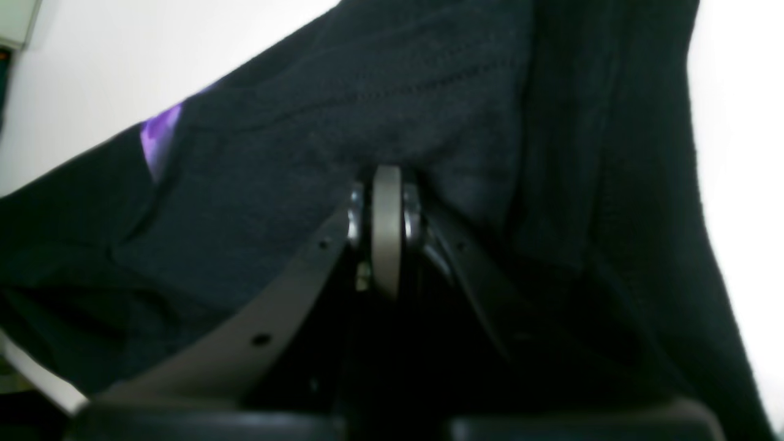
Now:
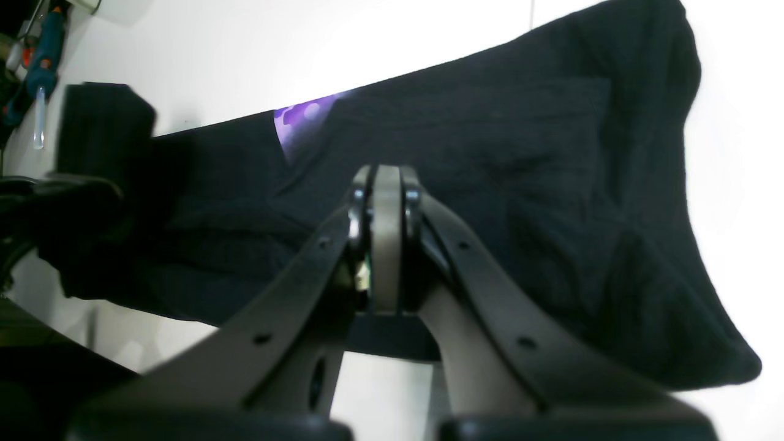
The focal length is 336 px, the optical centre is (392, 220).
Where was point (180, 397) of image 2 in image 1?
on the gripper
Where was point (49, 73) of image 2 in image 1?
out of view
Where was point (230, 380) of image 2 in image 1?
on the gripper
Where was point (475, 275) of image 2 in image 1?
on the gripper
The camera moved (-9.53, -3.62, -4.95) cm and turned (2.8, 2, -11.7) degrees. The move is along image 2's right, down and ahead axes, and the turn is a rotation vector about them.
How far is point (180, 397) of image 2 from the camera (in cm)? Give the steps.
In image 1: it moves with the camera, so can't triangulate
Depth ≈ 4.6 cm
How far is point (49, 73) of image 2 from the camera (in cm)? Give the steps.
In image 1: out of view, so can't triangulate
Depth ≈ 50.8 cm
